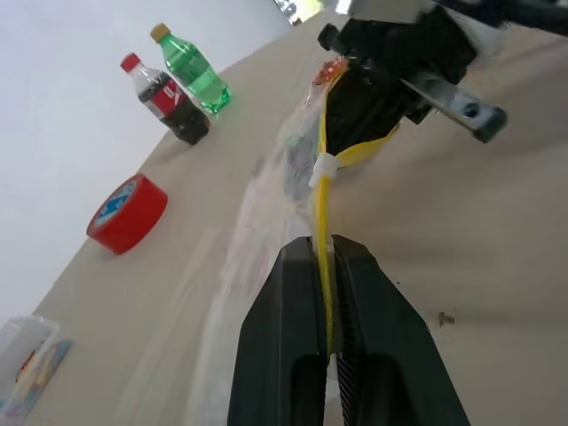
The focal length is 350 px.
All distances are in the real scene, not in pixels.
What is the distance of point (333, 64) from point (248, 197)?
15.5 centimetres

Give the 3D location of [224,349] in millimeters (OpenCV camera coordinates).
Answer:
(-40, 89, 232)

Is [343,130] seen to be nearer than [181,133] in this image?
Yes

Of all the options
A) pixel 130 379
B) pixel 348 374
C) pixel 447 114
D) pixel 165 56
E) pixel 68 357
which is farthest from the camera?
pixel 165 56

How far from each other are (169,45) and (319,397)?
1.971ft

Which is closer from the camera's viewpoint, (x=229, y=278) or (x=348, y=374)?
(x=348, y=374)

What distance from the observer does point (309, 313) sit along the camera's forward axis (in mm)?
65

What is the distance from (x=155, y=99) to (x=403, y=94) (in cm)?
45.4

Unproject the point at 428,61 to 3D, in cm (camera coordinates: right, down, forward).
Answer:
(6.6, -7.1, 15.8)

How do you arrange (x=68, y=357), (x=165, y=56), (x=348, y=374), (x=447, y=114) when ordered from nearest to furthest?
(x=348, y=374), (x=447, y=114), (x=68, y=357), (x=165, y=56)

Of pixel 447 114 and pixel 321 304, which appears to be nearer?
pixel 321 304

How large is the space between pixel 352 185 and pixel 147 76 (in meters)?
0.411

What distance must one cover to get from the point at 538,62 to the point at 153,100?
48.1 cm

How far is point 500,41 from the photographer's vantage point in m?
0.153

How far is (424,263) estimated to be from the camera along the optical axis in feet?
0.587

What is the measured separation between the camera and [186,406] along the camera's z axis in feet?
0.724

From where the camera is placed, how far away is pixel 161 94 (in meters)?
0.526

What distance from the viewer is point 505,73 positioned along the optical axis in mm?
231

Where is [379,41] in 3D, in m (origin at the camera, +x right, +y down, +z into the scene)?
(0.044, -0.081, 0.159)

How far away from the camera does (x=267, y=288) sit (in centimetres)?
7.5

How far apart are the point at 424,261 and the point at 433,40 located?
0.105 meters

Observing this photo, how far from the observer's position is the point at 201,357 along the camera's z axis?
241mm

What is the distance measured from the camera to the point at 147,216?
1.531ft
